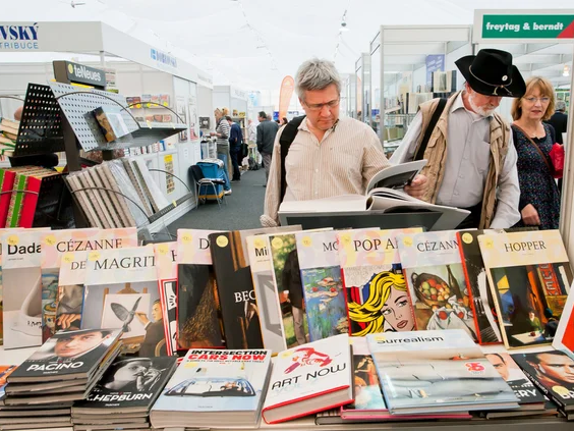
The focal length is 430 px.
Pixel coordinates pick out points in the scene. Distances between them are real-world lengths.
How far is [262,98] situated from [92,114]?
103 feet

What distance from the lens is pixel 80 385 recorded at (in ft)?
2.95

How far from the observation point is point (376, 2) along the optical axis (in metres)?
8.07

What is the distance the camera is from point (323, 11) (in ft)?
29.6

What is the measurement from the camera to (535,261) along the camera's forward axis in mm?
1226

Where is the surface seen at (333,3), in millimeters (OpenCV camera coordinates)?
(879, -4019, 8236)

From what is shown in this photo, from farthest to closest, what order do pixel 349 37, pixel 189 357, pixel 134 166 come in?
pixel 349 37
pixel 134 166
pixel 189 357

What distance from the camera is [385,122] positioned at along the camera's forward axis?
16.7ft

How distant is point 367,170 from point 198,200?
6298 millimetres

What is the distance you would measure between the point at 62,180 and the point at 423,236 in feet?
5.00

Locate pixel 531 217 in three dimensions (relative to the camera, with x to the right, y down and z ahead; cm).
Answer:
(150, 1, 266)

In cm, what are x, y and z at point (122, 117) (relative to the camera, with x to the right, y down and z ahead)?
(-86, -51, 227)

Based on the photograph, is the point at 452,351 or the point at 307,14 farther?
the point at 307,14

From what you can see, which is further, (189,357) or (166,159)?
(166,159)

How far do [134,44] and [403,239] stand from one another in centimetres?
510

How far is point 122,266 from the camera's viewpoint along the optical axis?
4.02 ft

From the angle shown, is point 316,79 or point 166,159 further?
point 166,159

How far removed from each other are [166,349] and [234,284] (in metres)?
0.25

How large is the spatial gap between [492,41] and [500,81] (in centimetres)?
254

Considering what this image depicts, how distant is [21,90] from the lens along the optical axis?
7489 millimetres

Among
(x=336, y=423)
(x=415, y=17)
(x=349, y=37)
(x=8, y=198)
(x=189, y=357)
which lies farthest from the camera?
(x=349, y=37)

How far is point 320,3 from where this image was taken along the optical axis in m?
8.35

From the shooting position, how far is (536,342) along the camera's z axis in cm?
113
